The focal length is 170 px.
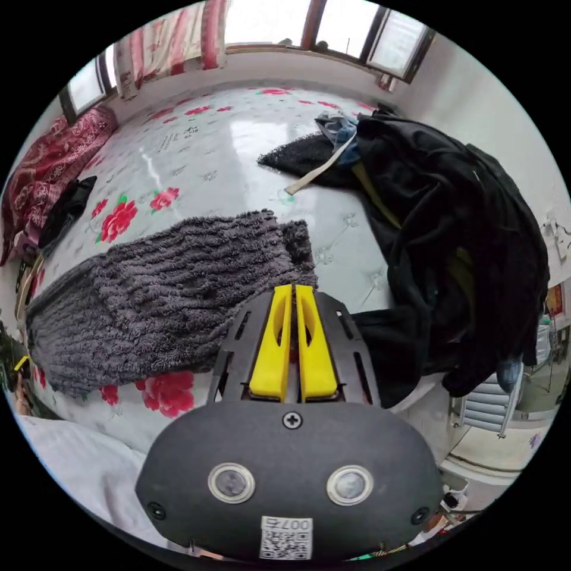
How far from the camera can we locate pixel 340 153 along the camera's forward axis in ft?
1.07

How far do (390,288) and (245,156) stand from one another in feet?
1.63

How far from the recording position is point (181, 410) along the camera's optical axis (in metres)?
0.21

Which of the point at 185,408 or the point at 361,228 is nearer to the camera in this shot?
the point at 185,408

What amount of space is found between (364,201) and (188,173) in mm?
470

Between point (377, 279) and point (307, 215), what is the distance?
19.8cm

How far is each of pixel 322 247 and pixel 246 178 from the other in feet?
0.83

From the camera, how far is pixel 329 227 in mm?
326

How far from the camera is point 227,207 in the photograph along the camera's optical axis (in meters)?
0.32

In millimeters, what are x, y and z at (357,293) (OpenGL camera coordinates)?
(132, -2, -297)

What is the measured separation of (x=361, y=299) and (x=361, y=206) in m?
0.24

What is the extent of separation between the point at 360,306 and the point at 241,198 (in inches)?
13.03

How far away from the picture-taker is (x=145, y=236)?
0.28 meters

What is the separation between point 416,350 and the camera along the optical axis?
218mm

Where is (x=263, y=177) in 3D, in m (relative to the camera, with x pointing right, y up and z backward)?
(-0.057, 0.278, -0.348)

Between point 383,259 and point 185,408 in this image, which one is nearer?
point 185,408

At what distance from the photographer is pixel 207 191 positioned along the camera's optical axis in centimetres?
32.4

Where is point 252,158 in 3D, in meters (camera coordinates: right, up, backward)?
(-0.095, 0.366, -0.366)

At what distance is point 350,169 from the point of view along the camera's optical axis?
13.18 inches

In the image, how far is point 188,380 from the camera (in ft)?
0.74
